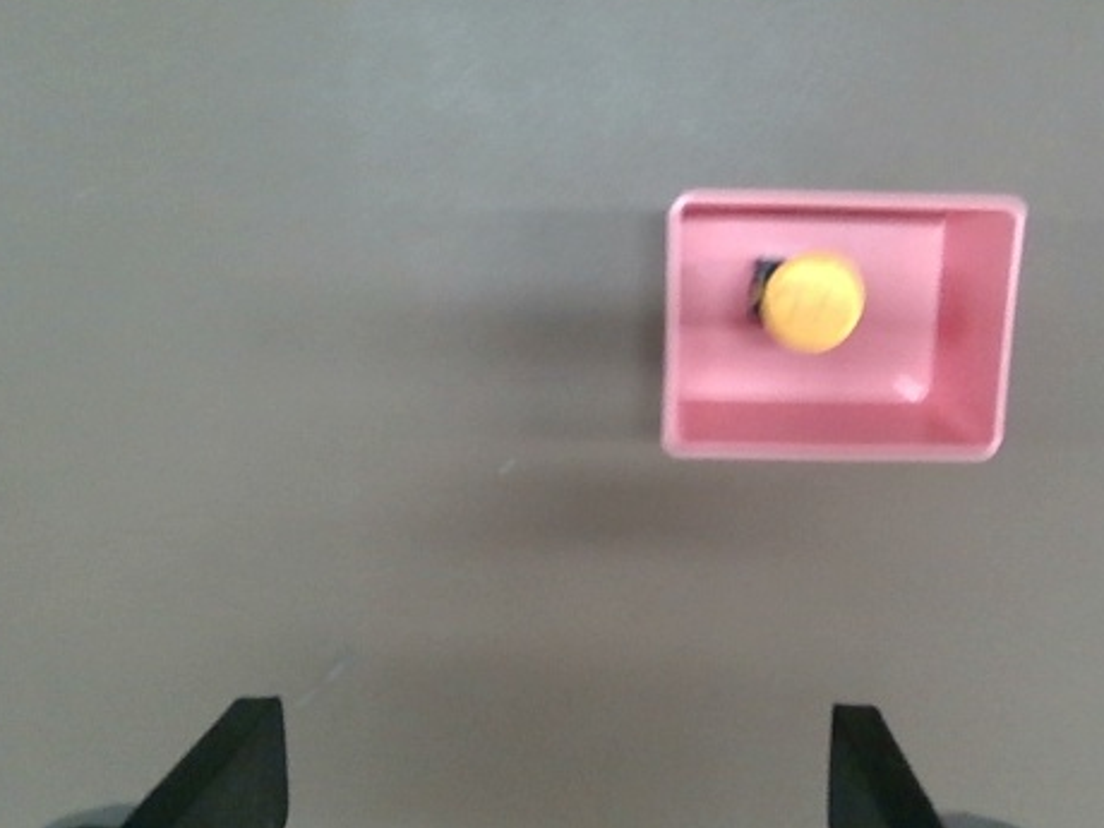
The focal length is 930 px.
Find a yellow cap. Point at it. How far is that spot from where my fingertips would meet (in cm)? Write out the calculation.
Where the fingertips would meet: at (566, 728), depth ≈ 16.4 cm
Yellow cap: at (810, 296), depth ≈ 36.8 cm
Forward = object depth - fingertip depth = 36.8 - 16.4 = 20.4 cm
Right of the fingertips ≈ 8.3 cm
Down from the fingertips ≈ -9.7 cm
Total distance = √(forward² + right² + down²) = √(20.4² + 8.3² + (-9.7)²) = 24.1 cm
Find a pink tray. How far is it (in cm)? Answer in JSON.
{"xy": [913, 387], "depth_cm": 46.1}
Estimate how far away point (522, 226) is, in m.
0.442
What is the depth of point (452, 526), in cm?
47.3
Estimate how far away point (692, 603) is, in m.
0.484
